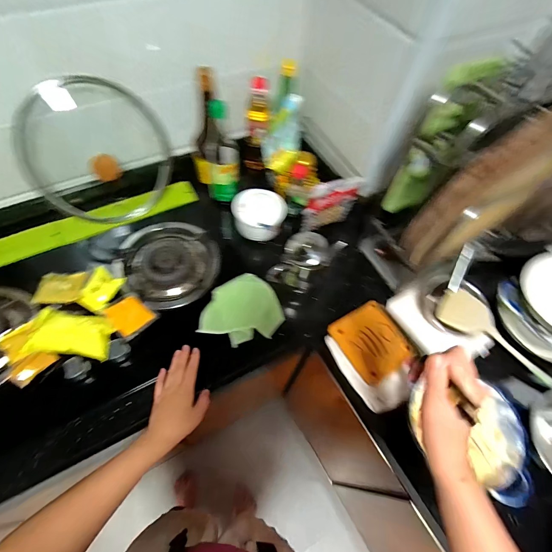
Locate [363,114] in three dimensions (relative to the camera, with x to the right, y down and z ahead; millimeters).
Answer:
(180, -333, 691)

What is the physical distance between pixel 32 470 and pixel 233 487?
84.2 cm

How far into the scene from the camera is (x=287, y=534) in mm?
1049

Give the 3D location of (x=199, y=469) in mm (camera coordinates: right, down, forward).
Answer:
(-296, 747, 1093)

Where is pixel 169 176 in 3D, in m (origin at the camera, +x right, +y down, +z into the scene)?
(-0.267, -0.242, 0.774)

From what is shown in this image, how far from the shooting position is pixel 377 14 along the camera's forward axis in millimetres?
596

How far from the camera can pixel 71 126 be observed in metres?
0.698

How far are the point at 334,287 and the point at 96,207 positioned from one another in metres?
0.646

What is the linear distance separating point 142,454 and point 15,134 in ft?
2.082

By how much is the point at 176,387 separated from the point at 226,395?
2.496ft

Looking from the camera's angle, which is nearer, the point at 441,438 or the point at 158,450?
the point at 441,438

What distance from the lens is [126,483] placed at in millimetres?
344

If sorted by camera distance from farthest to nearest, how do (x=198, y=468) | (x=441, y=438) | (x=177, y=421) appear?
(x=198, y=468)
(x=177, y=421)
(x=441, y=438)

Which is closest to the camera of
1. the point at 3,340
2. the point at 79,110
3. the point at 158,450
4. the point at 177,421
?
the point at 158,450

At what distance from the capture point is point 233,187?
0.783 m

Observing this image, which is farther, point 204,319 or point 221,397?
point 221,397

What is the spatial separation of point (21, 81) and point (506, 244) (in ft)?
4.597

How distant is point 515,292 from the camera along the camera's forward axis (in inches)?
25.58

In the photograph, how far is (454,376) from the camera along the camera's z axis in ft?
1.022

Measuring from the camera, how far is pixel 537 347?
65.5 cm

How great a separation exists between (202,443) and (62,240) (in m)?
0.866

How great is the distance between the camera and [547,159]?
20.07 inches
